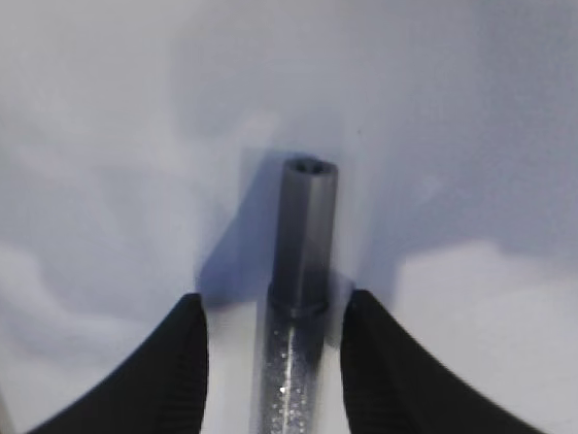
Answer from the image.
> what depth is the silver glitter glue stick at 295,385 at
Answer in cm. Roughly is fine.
12 cm
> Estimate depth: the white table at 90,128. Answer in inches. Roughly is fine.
4 in
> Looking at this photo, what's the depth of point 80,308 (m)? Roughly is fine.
0.13 m
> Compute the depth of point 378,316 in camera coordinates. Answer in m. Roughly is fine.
0.10 m
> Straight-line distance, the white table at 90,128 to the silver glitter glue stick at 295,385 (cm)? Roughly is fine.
7 cm
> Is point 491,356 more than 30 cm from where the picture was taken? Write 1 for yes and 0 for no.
0
